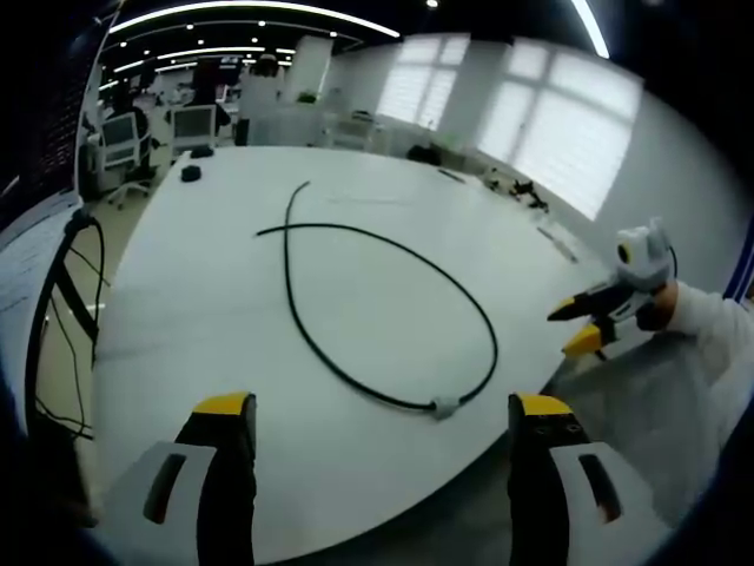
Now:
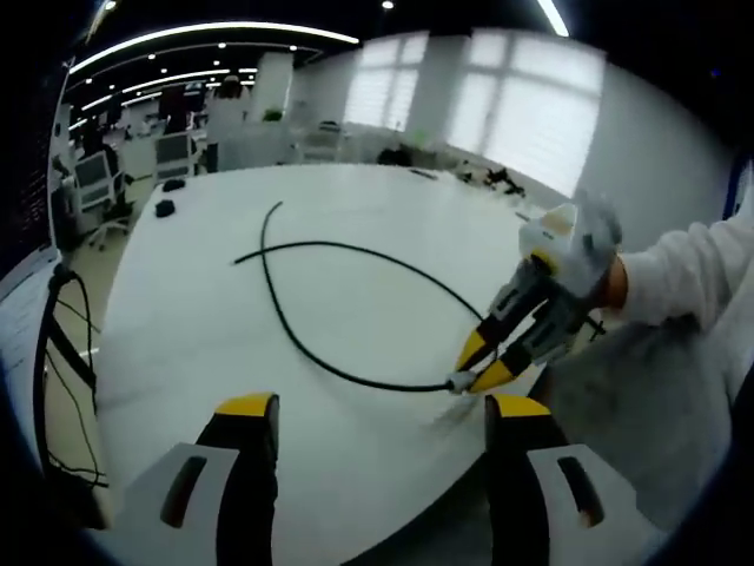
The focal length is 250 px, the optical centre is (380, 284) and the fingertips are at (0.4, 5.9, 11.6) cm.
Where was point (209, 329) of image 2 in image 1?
[218, 298]
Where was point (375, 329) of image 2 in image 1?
[386, 321]
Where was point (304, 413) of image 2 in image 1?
[297, 396]
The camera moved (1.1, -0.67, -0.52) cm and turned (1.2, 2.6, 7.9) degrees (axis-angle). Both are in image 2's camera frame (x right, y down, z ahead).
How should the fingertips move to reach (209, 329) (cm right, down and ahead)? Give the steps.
Match in image 1: (218, 298)
Lens distortion: too large to triangulate
Estimated depth ≈ 26.3 cm
Right of the camera ≈ -22.0 cm
Down from the camera ≈ 5.8 cm
Offset = (right, down, depth) - fingertips = (-22.0, 5.8, 26.3) - (0.4, 5.9, 11.6) = (-22.4, -0.1, 14.7) cm
Would closing now pinch that exact spot? no
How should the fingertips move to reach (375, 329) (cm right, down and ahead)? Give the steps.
Match in image 1: (386, 321)
Lens distortion: small
With the camera's turn undone = (386, 321) rotated by (-1.2, -2.6, -7.9) degrees = (380, 326)
Shift in x = 380 - 375 = 5 px, too small to triangulate
Estimated depth ≈ 33.1 cm
Right of the camera = (x - centre x) × depth / focal length = (375 - 380) × 33.1 / 250 = -0.7 cm
Down from the camera = (y - centre y) × depth / focal length = (329 - 284) × 33.1 / 250 = 6.0 cm
Offset = (right, down, depth) - fingertips = (-0.7, 6.0, 33.1) - (0.4, 5.9, 11.6) = (-1.1, 0.1, 21.5) cm
Would closing now pinch that exact spot? no
